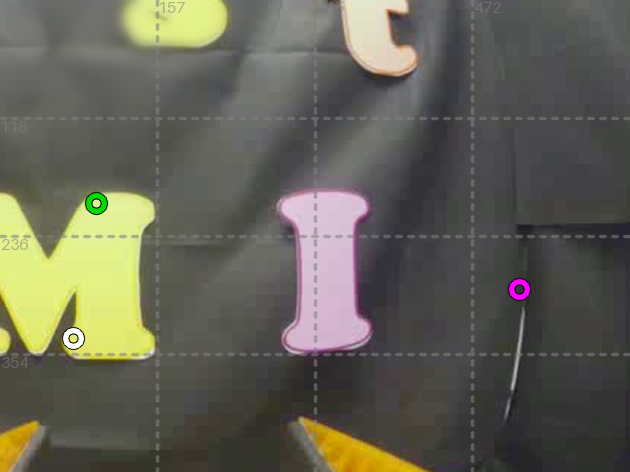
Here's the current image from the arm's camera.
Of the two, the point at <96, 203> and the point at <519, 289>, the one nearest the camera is the point at <96, 203>.
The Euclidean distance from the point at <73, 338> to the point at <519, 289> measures 84.2 centimeters.
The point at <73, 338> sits 66.4 centimeters from the camera.
